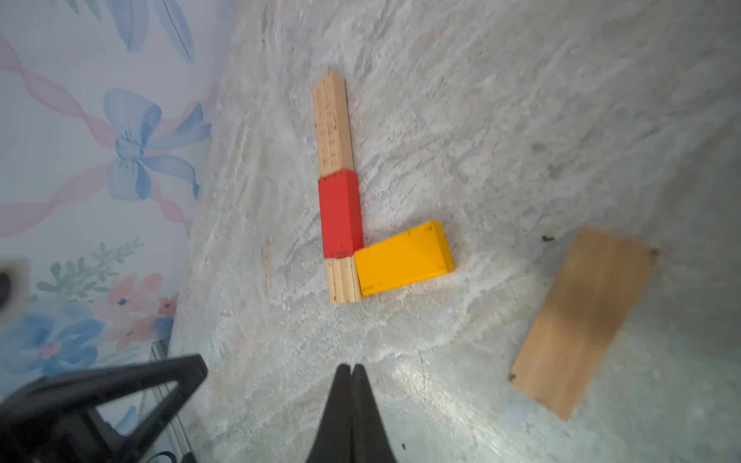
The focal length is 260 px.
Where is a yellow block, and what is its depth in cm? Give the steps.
Location: (407, 259)
Edges: (357, 272), (447, 245)
Apparent span = √((447 − 357)² + (272 − 245)²) = 94 px
True span ≈ 6.2 cm
Distance from the camera = focal length × true span ÷ apparent span = 260 × 6.2 ÷ 94 = 17.1 cm
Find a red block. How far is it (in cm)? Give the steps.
Location: (338, 185)
Edges: (336, 172), (344, 257)
Apparent span = √((344 − 336)² + (257 − 172)²) = 85 px
True span ≈ 6.0 cm
Distance from the camera = focal length × true span ÷ apparent span = 260 × 6.0 ÷ 85 = 18.4 cm
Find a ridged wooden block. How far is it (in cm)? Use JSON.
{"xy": [343, 282], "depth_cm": 18.8}
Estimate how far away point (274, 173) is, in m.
0.270
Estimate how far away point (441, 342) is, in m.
0.157
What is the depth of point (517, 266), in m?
0.134
